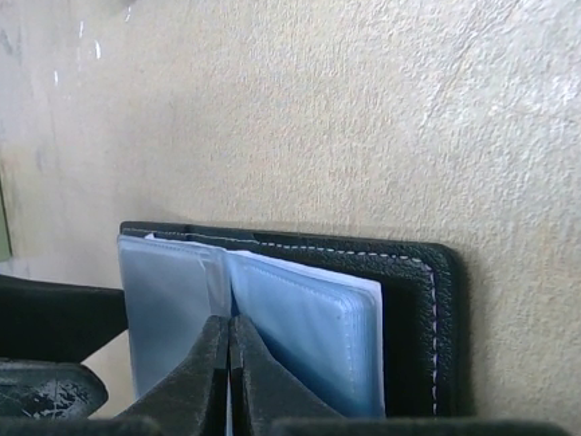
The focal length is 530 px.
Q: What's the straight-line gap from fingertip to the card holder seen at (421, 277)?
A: 68 mm.
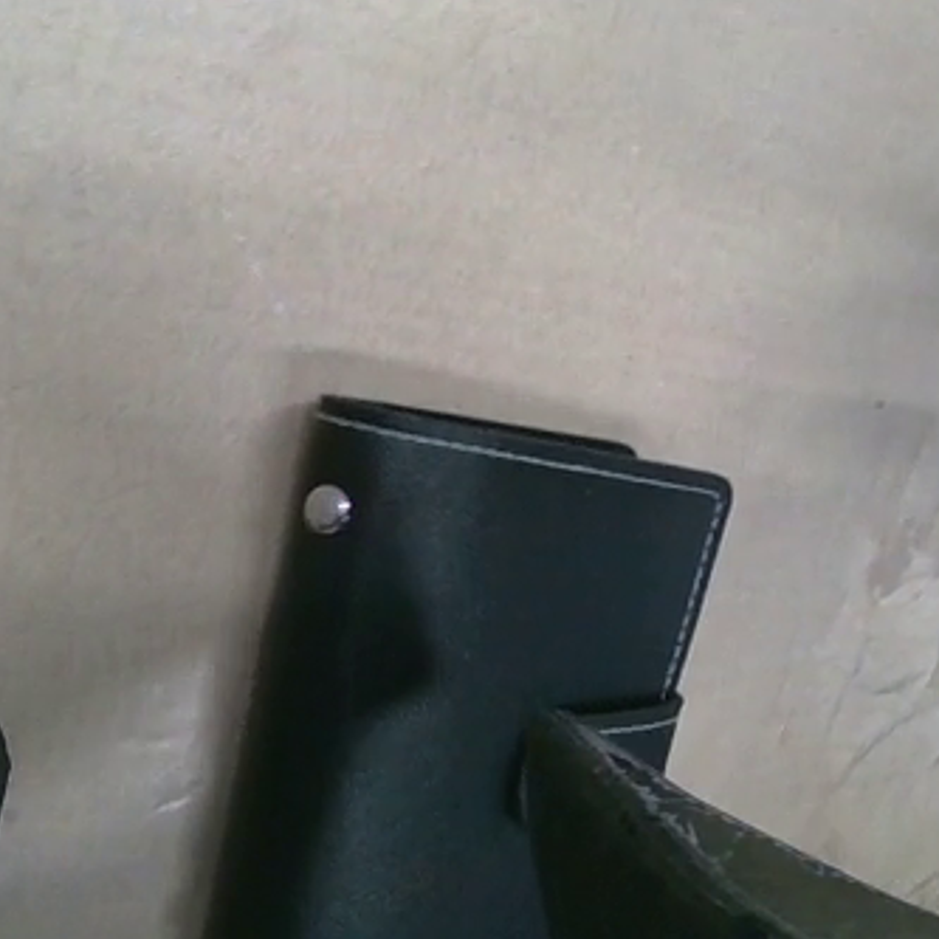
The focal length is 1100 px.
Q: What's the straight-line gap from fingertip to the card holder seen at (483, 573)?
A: 44 mm.
